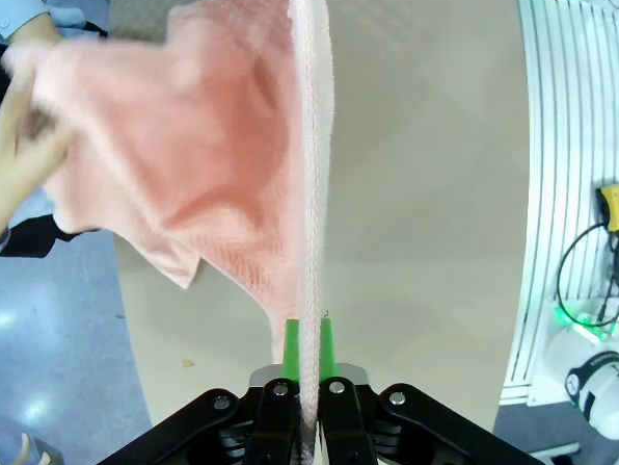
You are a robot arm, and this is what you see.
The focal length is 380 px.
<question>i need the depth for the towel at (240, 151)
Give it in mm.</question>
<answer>Depth: 420 mm.</answer>
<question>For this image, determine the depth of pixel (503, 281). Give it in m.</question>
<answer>Maybe 0.470 m.</answer>
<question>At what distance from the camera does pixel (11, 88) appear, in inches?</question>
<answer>Roughly 9.5 in from the viewpoint.</answer>
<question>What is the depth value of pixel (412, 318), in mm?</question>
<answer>About 493 mm.</answer>
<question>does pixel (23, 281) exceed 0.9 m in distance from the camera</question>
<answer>Yep</answer>
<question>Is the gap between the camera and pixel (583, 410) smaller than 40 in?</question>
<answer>Yep</answer>
